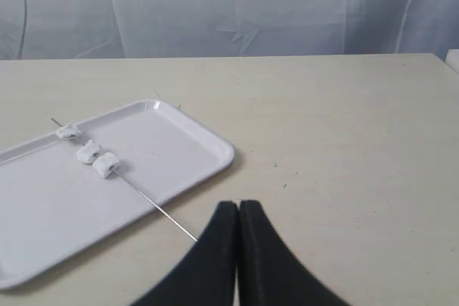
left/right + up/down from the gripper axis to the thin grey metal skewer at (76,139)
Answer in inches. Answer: left: 7.8 in, down: 4.0 in
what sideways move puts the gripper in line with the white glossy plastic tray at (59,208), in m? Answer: left: 0.172 m
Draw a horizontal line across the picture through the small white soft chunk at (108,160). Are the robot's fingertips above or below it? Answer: below
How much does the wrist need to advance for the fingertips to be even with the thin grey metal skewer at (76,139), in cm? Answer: 32.8 cm
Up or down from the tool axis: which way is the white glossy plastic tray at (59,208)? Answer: down
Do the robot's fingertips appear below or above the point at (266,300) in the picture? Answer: above
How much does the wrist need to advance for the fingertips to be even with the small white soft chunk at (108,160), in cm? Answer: 28.2 cm
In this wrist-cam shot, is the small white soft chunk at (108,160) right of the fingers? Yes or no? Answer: no
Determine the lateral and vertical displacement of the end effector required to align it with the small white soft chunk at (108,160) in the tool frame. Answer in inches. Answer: left: 5.7 in, down: 4.3 in
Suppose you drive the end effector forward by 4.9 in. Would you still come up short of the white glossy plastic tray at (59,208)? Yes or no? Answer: yes
